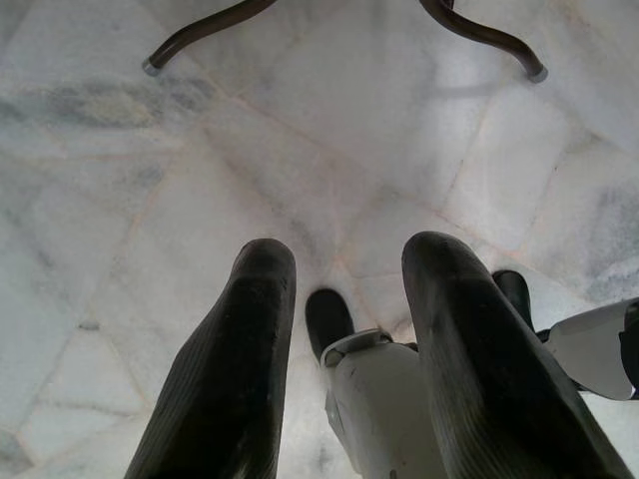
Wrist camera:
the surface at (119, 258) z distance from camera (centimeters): 63.7
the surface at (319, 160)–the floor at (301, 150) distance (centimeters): 3.3
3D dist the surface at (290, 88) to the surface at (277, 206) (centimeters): 19.3
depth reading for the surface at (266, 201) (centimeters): 64.7
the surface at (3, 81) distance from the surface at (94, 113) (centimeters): 15.5
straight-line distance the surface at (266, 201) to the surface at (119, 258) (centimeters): 24.8
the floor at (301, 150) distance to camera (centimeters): 65.2
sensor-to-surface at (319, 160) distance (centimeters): 65.3
